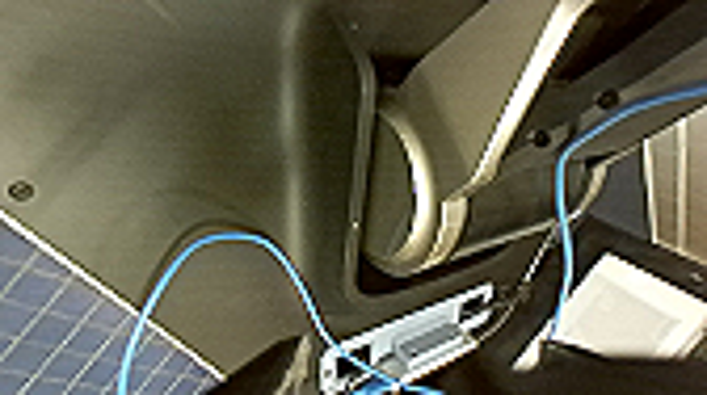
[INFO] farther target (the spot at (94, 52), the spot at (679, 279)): The spot at (679, 279).
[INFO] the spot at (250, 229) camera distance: 24.9 cm.
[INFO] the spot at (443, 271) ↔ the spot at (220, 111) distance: 23.3 cm.
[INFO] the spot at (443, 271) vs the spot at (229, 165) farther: The spot at (443, 271).
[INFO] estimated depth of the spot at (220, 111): 21.8 cm.
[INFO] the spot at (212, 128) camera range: 21.8 cm.
